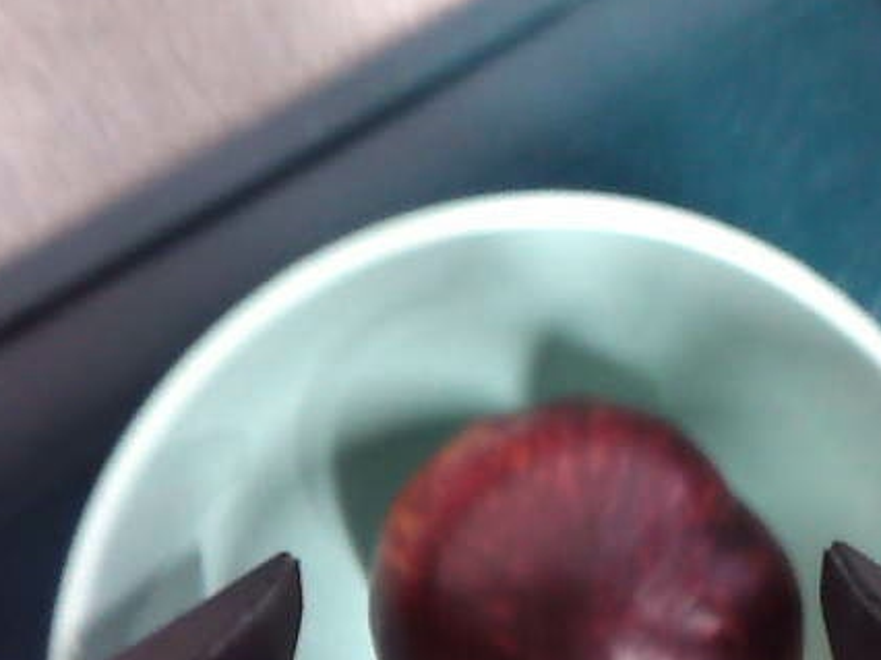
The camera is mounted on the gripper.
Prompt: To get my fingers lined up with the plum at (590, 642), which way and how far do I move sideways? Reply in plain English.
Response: Estimate: 0.2 centimeters right.

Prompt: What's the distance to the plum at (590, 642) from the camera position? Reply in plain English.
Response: The plum at (590, 642) sits about 11.2 centimeters away.

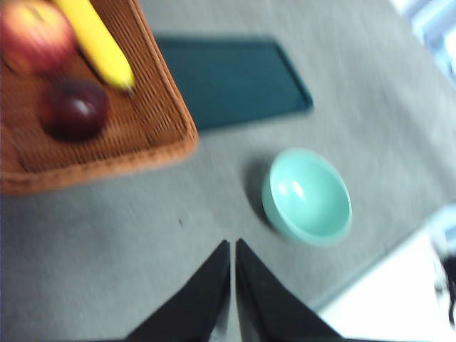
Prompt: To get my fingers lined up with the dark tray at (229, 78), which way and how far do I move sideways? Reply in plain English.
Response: Estimate: 0.8 centimeters left.

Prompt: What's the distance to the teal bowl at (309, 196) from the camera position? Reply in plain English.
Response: The teal bowl at (309, 196) sits about 45.4 centimeters away.

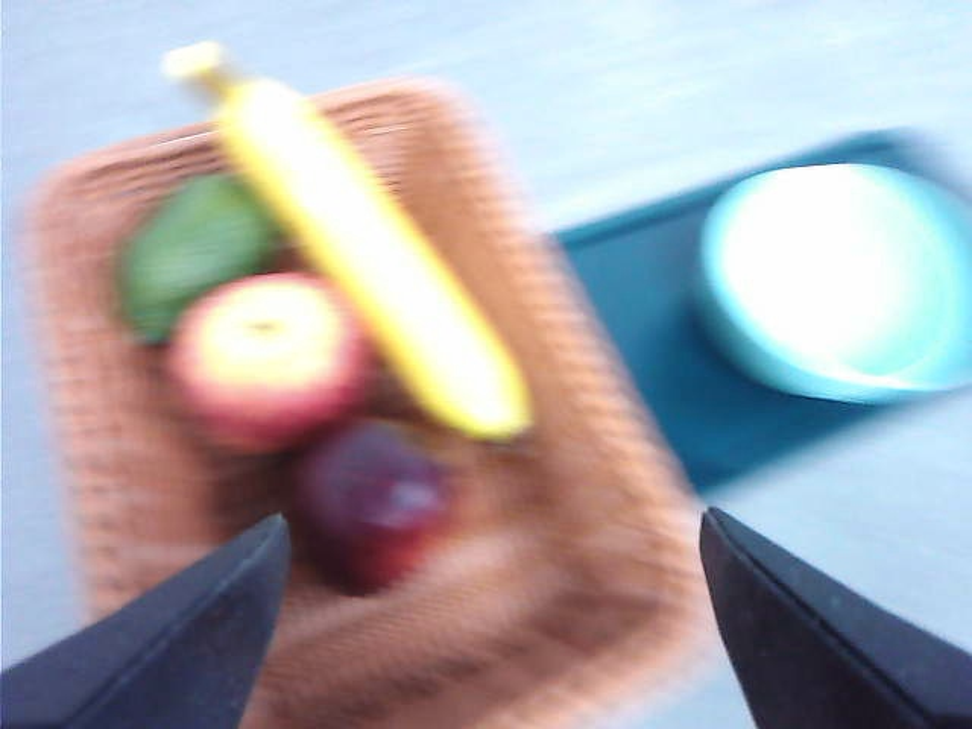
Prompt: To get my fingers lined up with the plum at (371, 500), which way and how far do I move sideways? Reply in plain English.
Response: Estimate: 4.4 centimeters left.

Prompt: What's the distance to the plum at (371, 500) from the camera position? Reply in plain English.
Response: The plum at (371, 500) sits about 23.6 centimeters away.

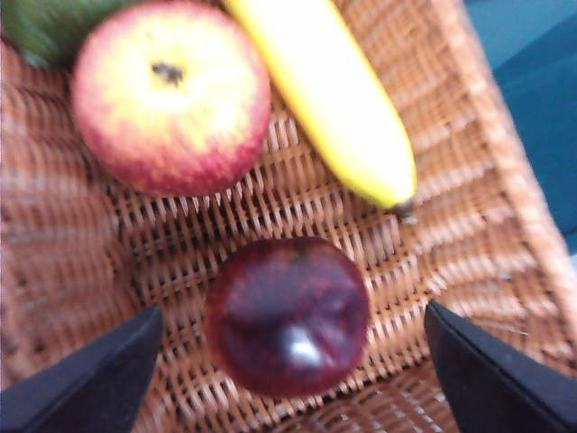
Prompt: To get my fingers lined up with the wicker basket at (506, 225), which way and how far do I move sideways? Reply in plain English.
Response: Estimate: 8.2 centimeters right.

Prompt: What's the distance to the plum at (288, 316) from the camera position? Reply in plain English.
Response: The plum at (288, 316) sits about 13.1 centimeters away.

